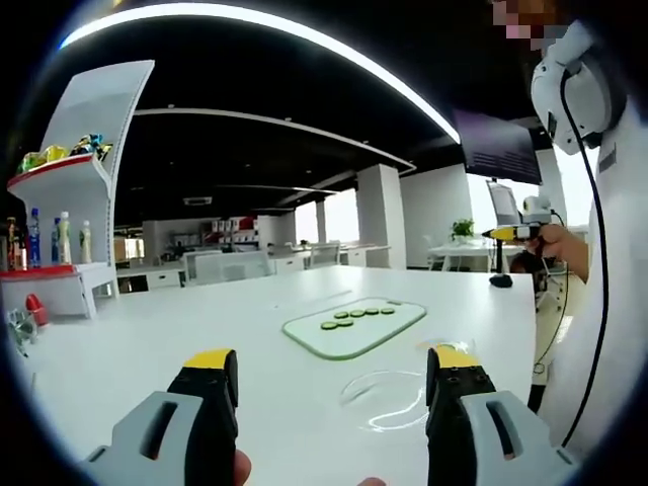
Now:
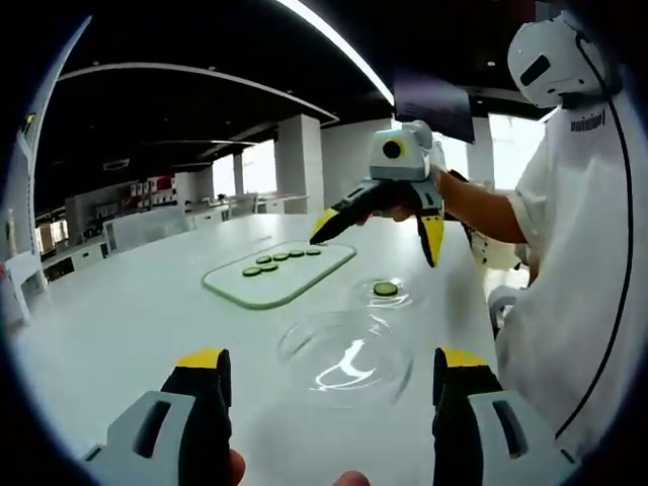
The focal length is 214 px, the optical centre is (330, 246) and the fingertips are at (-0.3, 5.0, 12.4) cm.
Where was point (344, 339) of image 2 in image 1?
[403, 391]
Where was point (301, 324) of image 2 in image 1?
[366, 375]
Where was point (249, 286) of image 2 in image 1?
[326, 338]
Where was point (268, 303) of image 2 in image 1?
[341, 355]
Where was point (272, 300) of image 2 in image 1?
[345, 353]
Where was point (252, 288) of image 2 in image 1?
[328, 340]
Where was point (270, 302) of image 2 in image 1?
[343, 354]
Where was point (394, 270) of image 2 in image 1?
[459, 332]
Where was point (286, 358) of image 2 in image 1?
[345, 403]
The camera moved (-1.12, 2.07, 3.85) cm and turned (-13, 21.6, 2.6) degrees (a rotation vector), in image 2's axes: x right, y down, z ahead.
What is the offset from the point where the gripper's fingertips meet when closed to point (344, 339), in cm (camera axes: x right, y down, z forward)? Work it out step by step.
Same point in image 1: (403, 391)
Lens distortion: too large to triangulate
Depth ≈ 19.5 cm
Right of the camera ≈ 1.3 cm
Down from the camera ≈ 9.1 cm
From the fingertips = (right, down, depth) - fingertips = (1.3, 9.1, 19.5) - (-0.3, 5.0, 12.4) = (1.6, 4.1, 7.1) cm
Between the fingers? no
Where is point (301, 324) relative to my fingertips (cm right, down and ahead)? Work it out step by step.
Same point in image 1: (366, 375)
Lens distortion: too large to triangulate
Depth ≈ 22.2 cm
Right of the camera ≈ -3.2 cm
Down from the camera ≈ 8.5 cm
From the fingertips = (right, down, depth) - fingertips = (-3.2, 8.5, 22.2) - (-0.3, 5.0, 12.4) = (-2.9, 3.5, 9.8) cm
Between the fingers? no
